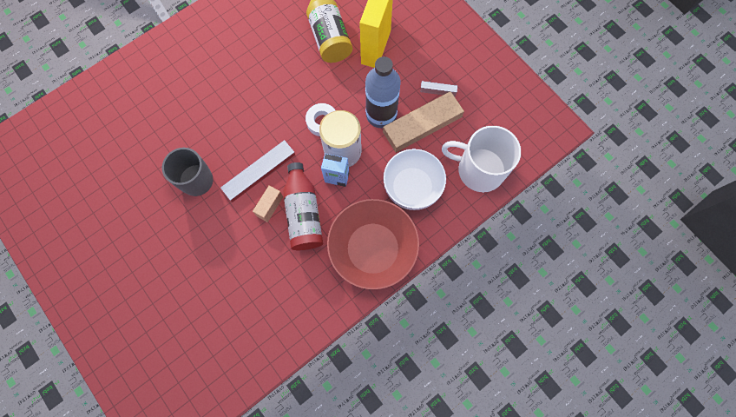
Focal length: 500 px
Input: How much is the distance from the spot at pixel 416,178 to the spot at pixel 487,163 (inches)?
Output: roughly 6 inches
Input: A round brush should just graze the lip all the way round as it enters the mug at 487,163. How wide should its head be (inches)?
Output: roughly 3 inches
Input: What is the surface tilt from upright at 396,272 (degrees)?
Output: roughly 35°
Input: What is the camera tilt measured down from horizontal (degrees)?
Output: roughly 74°
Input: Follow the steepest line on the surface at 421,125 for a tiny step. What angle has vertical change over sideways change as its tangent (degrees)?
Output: roughly 0°
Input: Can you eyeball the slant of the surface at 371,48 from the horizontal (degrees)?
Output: roughly 90°
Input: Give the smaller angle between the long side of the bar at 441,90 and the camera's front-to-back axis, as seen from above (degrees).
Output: roughly 81°
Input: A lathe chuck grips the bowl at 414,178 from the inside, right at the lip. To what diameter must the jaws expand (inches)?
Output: roughly 4 inches
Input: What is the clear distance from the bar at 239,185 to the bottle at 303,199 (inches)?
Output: roughly 1 inch
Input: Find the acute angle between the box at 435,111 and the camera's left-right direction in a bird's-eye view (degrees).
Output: roughly 30°
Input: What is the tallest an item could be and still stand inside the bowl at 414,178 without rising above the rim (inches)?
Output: roughly 2 inches
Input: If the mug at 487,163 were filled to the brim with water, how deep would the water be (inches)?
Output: roughly 4 inches
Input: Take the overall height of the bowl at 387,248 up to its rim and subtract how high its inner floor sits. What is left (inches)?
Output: roughly 2 inches
